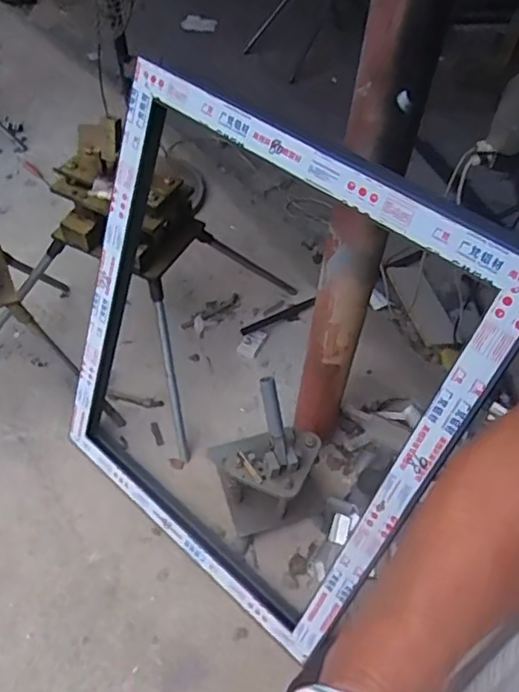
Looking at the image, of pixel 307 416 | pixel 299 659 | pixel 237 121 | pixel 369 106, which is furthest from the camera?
pixel 307 416

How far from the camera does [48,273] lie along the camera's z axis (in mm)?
1924

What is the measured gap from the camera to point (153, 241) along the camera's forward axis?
56.89 inches

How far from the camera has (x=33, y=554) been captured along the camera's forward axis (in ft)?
4.66

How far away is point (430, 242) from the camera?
84.2 centimetres

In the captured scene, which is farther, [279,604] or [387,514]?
[279,604]

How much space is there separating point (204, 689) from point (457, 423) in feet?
2.70

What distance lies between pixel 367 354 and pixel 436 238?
105.3 cm

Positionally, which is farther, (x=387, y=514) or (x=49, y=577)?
(x=49, y=577)

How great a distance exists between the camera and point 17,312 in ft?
4.72

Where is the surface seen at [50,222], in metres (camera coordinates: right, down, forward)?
(-0.798, -0.474, 2.243)

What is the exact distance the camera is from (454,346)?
1.98m

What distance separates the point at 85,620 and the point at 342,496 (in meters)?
0.69

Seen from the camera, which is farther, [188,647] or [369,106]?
[188,647]

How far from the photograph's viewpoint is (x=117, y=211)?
1.20m

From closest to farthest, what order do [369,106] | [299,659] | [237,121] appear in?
[369,106] → [237,121] → [299,659]

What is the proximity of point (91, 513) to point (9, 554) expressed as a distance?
20.2cm

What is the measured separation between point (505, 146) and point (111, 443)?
48.15 inches

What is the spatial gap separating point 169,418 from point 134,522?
0.990 feet

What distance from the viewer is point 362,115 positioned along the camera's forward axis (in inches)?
34.17

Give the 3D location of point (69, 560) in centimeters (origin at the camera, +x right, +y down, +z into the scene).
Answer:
(-44.8, 50.3, 141.4)

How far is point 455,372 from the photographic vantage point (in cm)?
87.3

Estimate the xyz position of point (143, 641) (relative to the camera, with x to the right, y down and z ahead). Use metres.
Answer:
(-0.253, 0.647, 1.323)
